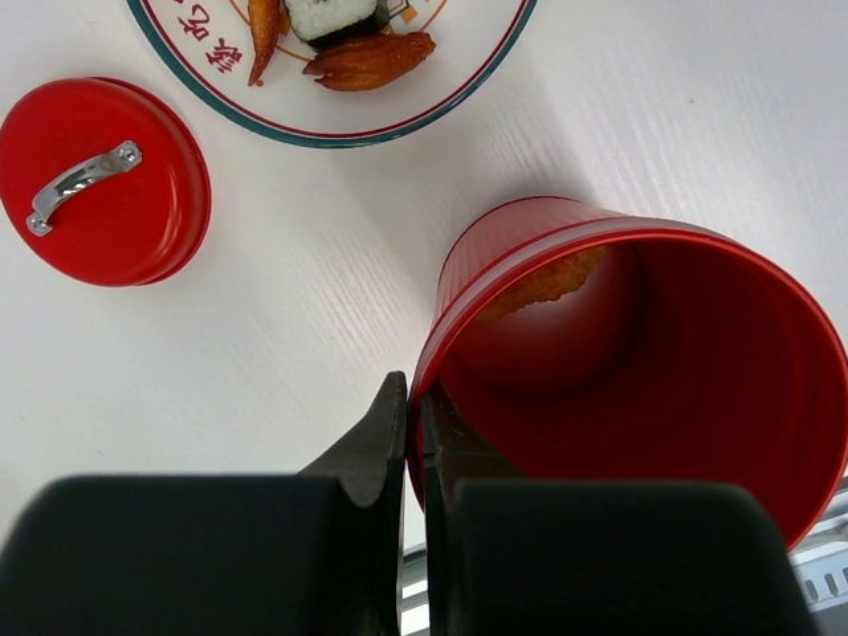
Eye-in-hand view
<question>Of the two sideways gaps around the plate located at (202, 36), is the gap to the left border the smaller one?</question>
<answer>yes</answer>
<question>Turned upside down by a half turn, would the image show the plate located at (202, 36) in its right half?</question>
<answer>yes</answer>
